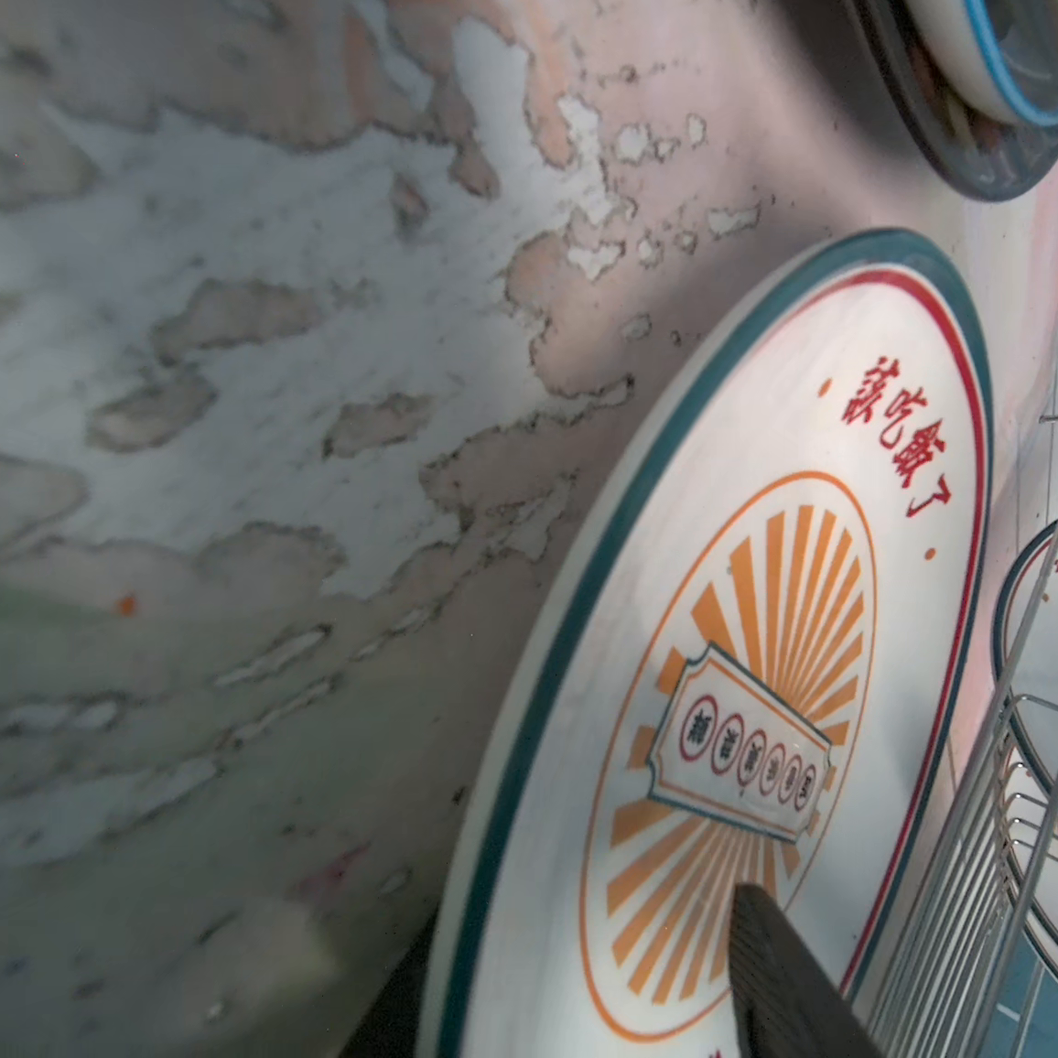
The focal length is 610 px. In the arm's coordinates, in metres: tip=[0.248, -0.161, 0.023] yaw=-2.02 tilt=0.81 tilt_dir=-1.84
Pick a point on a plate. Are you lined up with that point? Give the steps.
Plate: pixel (717, 735)
Going straight down, the gripper lands at: (582, 908)
Gap right in the picture: about 0.041 m
Gap up in the picture: about 0.007 m
Picture right, in the arm's axes = (cos(yaw), sin(yaw)) = (cos(-2.02), sin(-2.02)) = (-0.434, -0.901)
Picture up, in the arm's axes = (-sin(yaw), cos(yaw)) = (0.901, -0.434)
Move = gap right * picture right + gap up * picture up = 0.041 * (-0.434, -0.901) + 0.007 * (0.901, -0.434) = (-0.011, -0.040) m
Target = tip + move = (0.248, -0.161) + (-0.011, -0.040) = (0.237, -0.201) m
Distance to move = sqrt((-0.011)^2 + (-0.040)^2) = 0.041 m
Lined up (within 0.02 m)? 0.041 >= 0.02, so no
